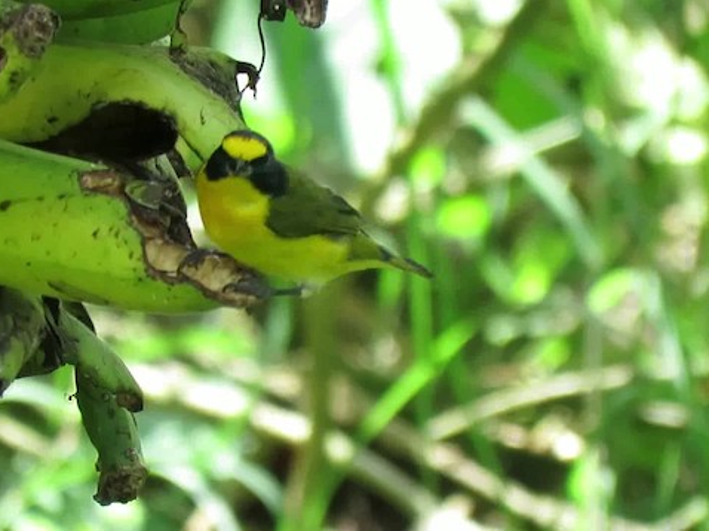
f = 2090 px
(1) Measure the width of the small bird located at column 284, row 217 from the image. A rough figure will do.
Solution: About 4 cm
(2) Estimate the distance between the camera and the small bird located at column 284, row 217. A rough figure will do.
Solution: About 79 cm
